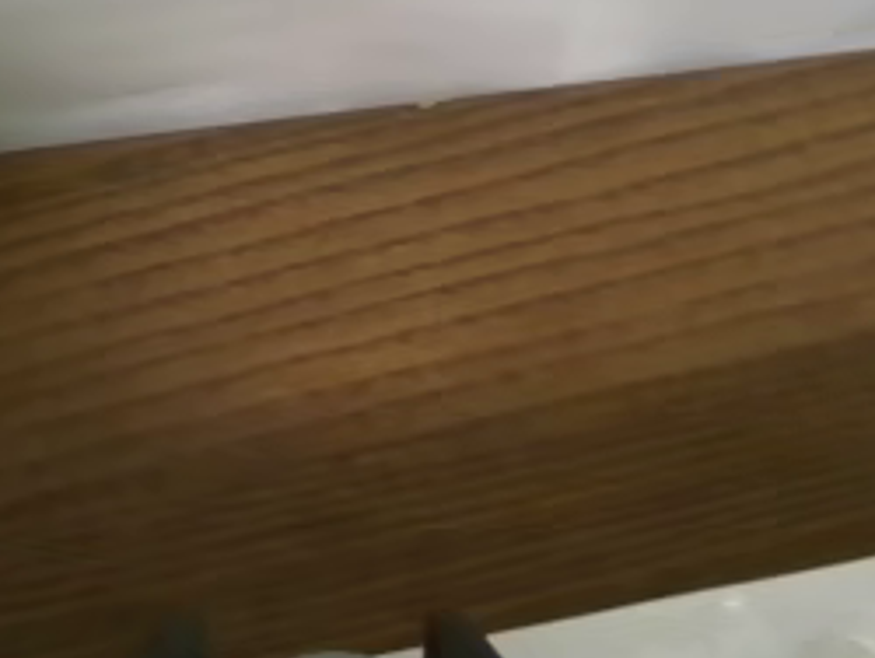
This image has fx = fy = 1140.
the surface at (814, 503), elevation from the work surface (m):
0.000
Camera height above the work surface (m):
0.210
